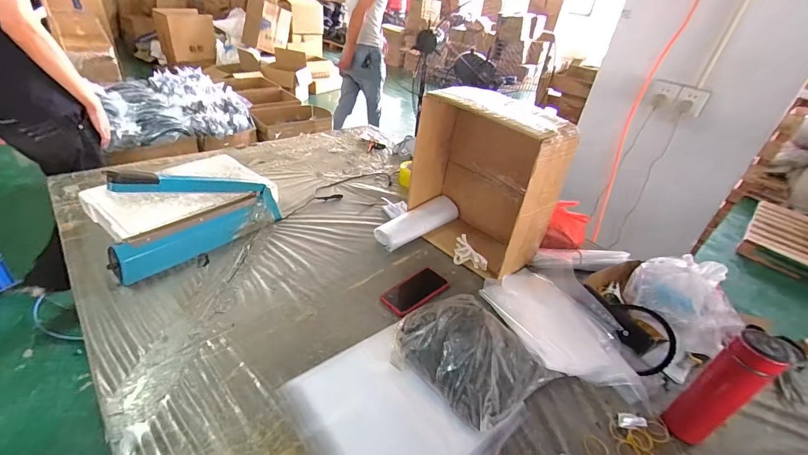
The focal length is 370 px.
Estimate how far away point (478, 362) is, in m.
0.682
